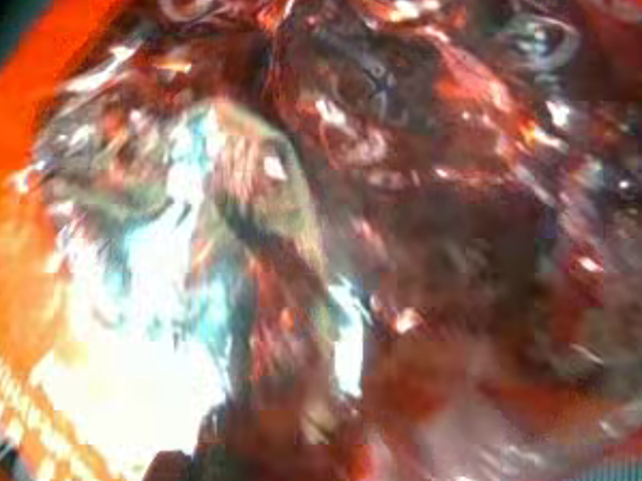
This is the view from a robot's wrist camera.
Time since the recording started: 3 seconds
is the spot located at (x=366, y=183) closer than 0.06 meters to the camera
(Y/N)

N

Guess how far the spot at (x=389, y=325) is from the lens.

around 0.113 meters

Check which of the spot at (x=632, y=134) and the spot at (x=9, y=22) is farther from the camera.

the spot at (x=9, y=22)

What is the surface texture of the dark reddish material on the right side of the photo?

Shiny and uneven

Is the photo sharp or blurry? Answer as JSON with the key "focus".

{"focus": "blurry"}

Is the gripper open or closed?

Can't tell; no gripper is clearly visible

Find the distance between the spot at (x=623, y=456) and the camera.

around 0.112 meters

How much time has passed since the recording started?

3 seconds

